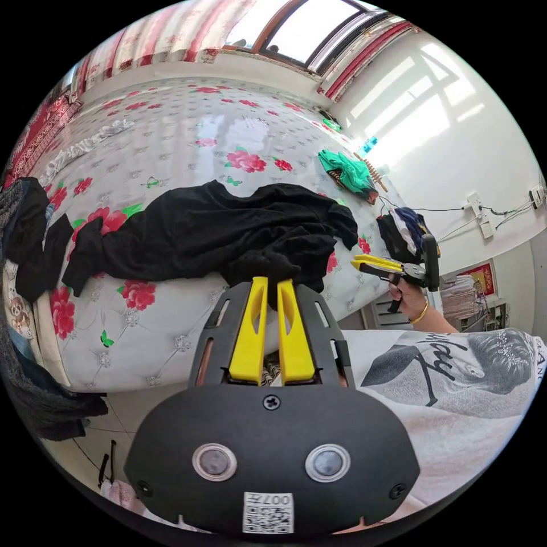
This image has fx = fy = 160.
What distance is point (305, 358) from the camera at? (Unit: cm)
6.7
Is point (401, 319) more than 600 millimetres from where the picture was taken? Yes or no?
yes
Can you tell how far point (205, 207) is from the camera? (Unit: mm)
372
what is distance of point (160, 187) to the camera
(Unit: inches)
13.7
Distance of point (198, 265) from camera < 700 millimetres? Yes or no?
yes
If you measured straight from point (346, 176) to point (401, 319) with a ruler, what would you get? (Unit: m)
1.304
